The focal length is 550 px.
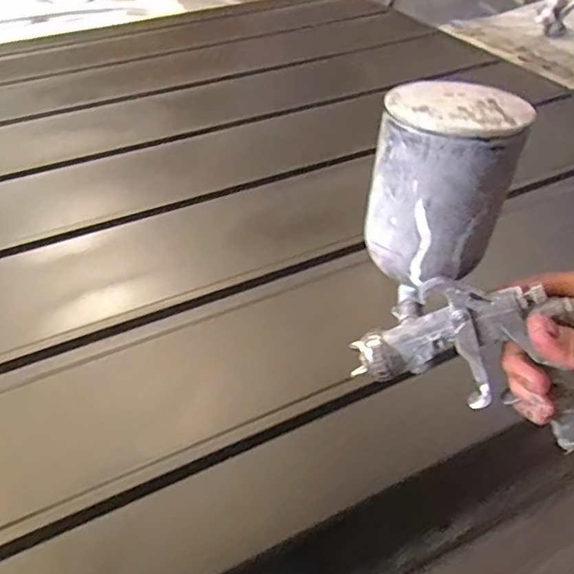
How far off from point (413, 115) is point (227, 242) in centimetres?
75.6

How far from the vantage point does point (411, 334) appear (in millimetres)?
338

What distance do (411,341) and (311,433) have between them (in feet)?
1.305

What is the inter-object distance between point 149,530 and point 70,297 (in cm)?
45.4

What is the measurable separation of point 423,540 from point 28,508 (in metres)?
0.605

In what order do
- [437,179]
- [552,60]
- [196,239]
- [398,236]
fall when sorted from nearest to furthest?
[437,179] → [398,236] → [196,239] → [552,60]

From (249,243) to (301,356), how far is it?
0.278 m

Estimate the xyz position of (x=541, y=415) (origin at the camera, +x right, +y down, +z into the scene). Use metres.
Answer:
(0.150, 0.077, 0.341)

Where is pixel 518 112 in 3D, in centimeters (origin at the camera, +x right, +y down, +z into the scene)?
(11.8, -9.0, 29.2)

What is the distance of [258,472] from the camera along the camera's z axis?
2.382 feet

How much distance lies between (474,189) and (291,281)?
1.654 ft

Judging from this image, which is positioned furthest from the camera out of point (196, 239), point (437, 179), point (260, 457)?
point (196, 239)

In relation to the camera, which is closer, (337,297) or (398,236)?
(398,236)

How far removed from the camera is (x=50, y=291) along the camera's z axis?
38.03 inches

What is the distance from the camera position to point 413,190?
30.9 cm

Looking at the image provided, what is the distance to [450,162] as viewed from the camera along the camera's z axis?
29.2cm

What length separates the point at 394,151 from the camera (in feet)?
1.014

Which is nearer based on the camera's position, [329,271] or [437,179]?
[437,179]

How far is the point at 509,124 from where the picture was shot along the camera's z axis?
286mm

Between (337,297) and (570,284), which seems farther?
(337,297)

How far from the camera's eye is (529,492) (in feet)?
2.768

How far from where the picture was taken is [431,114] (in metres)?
0.290

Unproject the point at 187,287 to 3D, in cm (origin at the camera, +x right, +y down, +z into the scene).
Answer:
(-19.1, 0.0, 104.1)
